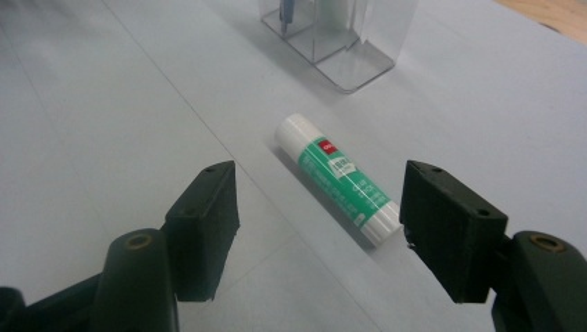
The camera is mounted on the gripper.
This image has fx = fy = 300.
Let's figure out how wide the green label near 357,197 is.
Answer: Around 0.022 metres across.
